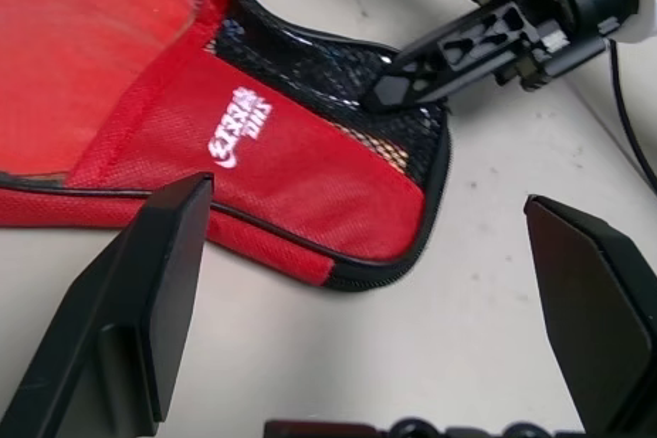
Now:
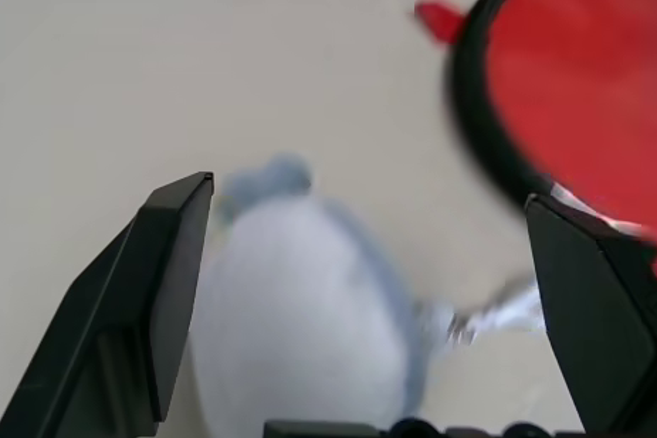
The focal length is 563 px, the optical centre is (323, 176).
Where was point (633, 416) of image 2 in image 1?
on the gripper
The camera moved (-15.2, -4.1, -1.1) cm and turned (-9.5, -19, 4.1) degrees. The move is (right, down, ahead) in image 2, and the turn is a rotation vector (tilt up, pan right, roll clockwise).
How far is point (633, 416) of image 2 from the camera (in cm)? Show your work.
Same point in image 1: it moves with the camera, so can't triangulate
Estimated depth ~ 8.3 cm
